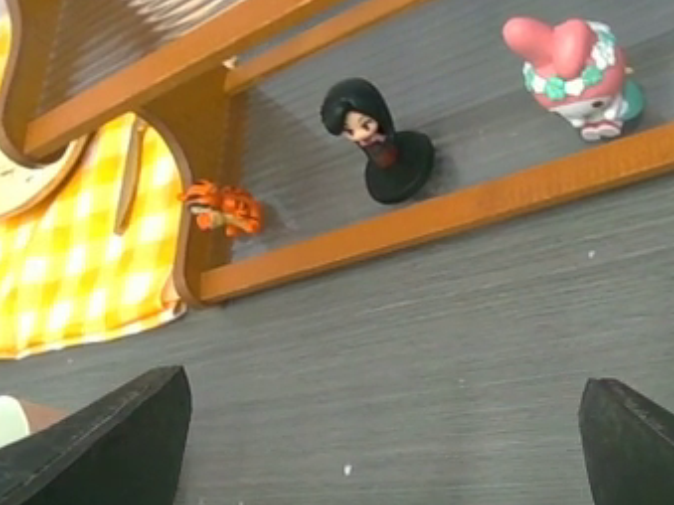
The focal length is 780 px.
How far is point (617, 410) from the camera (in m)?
0.121
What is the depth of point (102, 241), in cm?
63.7
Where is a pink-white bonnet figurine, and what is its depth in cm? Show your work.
Location: (575, 58)
Edges: (531, 93), (621, 50)
Apparent size = √((621 - 531)² + (93 - 50)²) = 100 px
Real size ≈ 4.2 cm
Depth = focal length × real size / apparent size = 780 × 4.2 / 100 = 32.8 cm
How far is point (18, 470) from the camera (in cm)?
9.2
